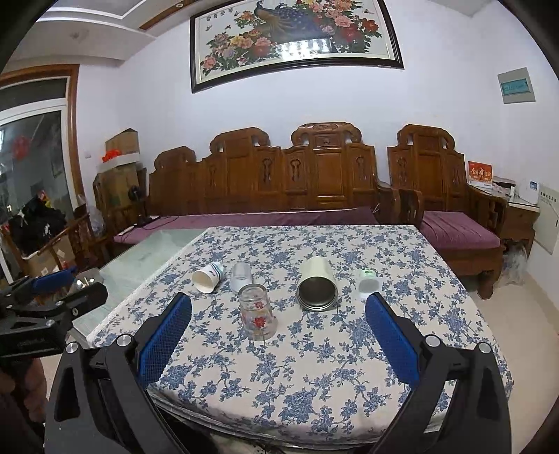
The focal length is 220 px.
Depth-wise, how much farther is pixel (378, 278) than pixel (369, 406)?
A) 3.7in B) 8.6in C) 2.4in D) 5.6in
B) 8.6in
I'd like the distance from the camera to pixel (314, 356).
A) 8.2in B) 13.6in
B) 13.6in
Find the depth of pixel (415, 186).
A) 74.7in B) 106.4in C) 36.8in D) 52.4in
D) 52.4in
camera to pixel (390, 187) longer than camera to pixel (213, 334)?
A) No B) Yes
B) Yes
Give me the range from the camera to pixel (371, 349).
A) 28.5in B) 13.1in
B) 13.1in
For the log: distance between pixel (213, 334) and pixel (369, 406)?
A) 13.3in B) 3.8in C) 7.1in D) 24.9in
A) 13.3in
